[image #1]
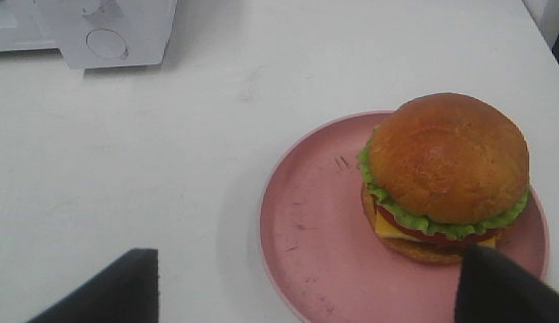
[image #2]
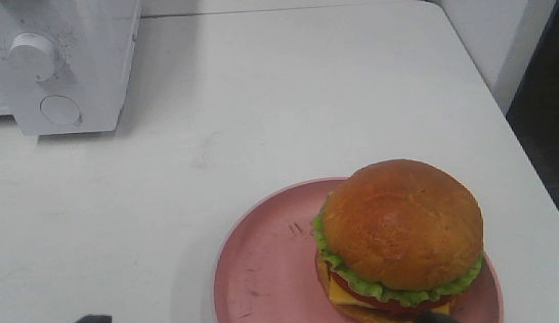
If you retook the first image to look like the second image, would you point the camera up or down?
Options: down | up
up

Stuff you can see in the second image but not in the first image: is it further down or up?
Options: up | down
up

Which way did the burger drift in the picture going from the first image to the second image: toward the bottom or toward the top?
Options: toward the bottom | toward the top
toward the bottom

